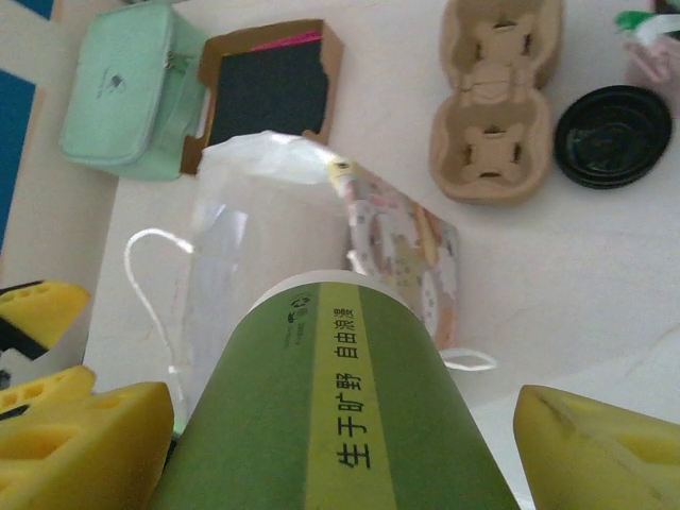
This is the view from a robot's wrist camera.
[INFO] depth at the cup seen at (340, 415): 6.8 cm.
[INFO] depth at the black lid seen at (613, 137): 38.2 cm.
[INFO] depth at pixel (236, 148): 28.6 cm.
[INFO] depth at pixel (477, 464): 6.8 cm.
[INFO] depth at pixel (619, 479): 6.1 cm.
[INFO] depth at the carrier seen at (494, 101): 38.5 cm.
